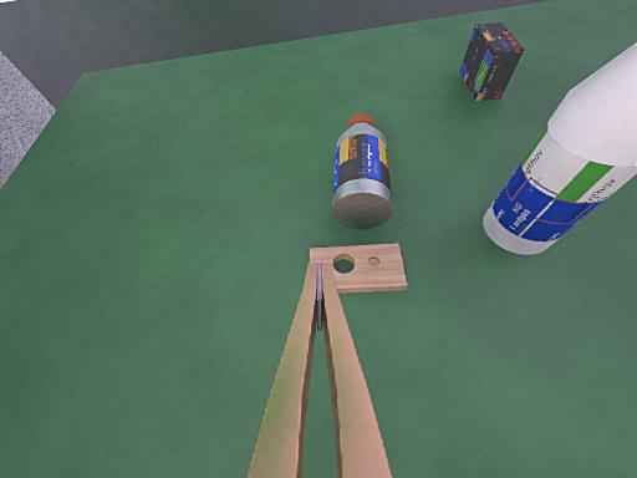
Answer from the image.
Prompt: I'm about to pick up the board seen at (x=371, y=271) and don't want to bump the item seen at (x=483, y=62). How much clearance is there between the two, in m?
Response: 0.25

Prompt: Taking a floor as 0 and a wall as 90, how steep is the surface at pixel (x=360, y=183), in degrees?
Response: 5

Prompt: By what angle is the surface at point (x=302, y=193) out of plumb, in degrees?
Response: 90

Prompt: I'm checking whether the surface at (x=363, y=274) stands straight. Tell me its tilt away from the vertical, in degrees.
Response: 90

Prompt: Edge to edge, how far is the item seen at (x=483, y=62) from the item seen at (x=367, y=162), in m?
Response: 0.15

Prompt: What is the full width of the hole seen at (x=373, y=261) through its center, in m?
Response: 0.01

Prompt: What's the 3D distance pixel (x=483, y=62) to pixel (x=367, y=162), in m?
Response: 0.23

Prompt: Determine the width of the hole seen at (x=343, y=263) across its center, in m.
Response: 0.02

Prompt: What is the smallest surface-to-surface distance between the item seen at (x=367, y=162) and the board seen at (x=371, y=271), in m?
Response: 0.02

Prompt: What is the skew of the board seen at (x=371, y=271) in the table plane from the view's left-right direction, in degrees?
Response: 1

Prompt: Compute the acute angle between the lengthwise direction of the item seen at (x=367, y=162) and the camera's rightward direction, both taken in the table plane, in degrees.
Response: 86

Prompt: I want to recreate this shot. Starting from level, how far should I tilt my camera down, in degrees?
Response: 57

